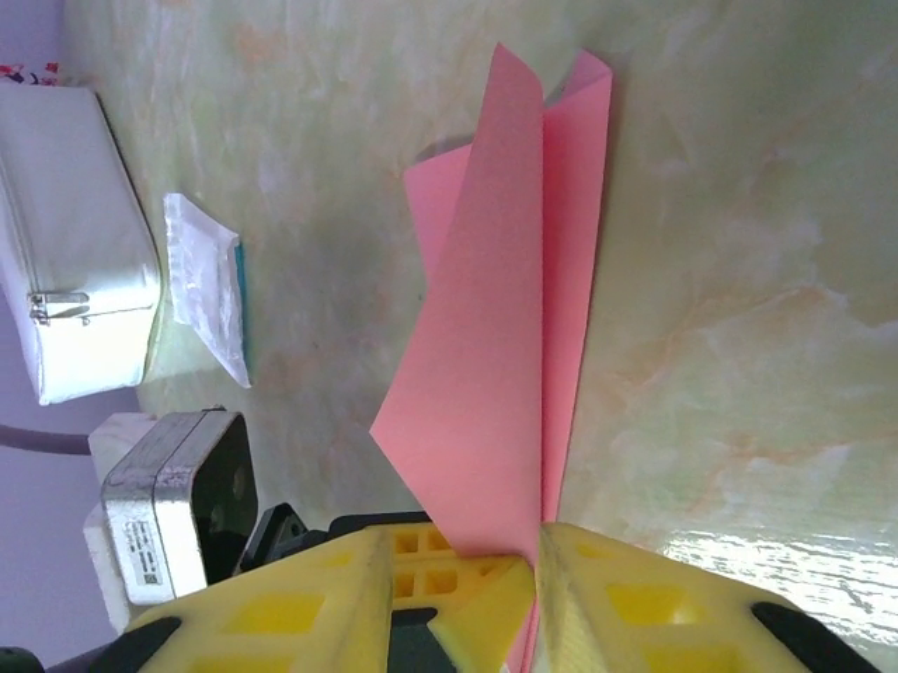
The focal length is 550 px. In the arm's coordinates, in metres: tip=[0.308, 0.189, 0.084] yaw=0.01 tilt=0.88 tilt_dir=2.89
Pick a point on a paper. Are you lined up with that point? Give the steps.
Paper: at (472, 424)
Going straight down, the gripper lands at: (675, 433)
Offset right in the image: about -0.039 m
Offset up in the image: about 0.001 m
Image right, in the arm's axes = (cos(yaw), sin(yaw)) = (cos(0.01), sin(0.01)) = (1.000, 0.010)
Image up, in the arm's axes = (-sin(yaw), cos(yaw)) = (-0.010, 1.000)
Move = offset right * image right + offset up * image up = -0.039 * (1.000, 0.010) + 0.001 * (-0.010, 1.000) = (-0.039, 0.001) m
Goal = tip + move = (0.308, 0.189) + (-0.039, 0.001) = (0.269, 0.190) m
Distance to move = sqrt((-0.039)^2 + 0.001^2) = 0.039 m
Lined up (within 0.02 m)? 0.039 >= 0.02, so no
